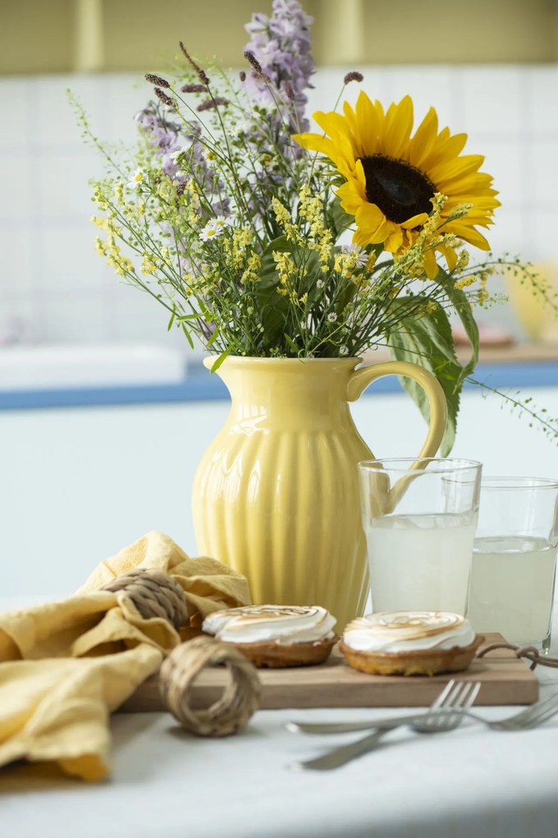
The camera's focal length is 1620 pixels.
Q: How far away does the fork @ (423, 724) sit from the point where this was shot, in millimetres?
A: About 955 millimeters.
Q: What depth would a depth sensor at the camera report for the meringue tart @ (409, 642), in millimetres?
A: Its depth is about 1011 millimeters.
Q: Point (265, 41) and point (327, 682): which one is nearer to the camera?
A: Point (327, 682) is closer to the camera.
Q: Depth estimate for the tall drinking glass @ (419, 531), please. Report lengths in millimetres.
A: Somewhere near 1138 millimeters.
Q: From the camera, how far is the yellow ceramic pitcher @ (295, 476), in millimetres?
A: It's roughly 1214 millimeters from the lens.
Q: Can you estimate how far the tall drinking glass @ (419, 531) is from the fork @ (423, 724), in millimetres?
A: Close to 210 millimeters.
Q: From this vantage point, how far off is point (239, 250), in millimetres?
A: 1187 millimeters or so.
